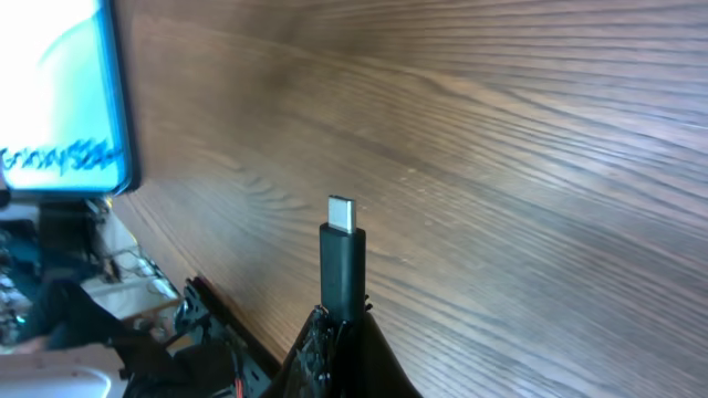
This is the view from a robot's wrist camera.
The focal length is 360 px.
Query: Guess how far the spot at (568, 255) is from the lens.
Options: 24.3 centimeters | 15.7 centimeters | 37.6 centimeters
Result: 24.3 centimeters
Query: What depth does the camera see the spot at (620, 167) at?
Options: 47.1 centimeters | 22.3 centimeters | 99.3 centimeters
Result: 22.3 centimeters
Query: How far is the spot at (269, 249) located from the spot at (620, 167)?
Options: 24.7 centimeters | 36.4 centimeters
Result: 36.4 centimeters
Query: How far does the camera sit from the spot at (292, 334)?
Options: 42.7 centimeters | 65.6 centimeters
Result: 42.7 centimeters
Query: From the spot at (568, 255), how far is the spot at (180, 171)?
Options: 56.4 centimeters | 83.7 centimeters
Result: 56.4 centimeters
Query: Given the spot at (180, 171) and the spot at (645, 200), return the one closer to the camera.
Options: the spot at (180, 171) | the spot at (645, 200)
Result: the spot at (645, 200)
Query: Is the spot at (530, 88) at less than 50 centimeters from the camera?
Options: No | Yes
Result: Yes
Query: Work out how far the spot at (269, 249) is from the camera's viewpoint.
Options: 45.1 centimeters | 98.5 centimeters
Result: 45.1 centimeters
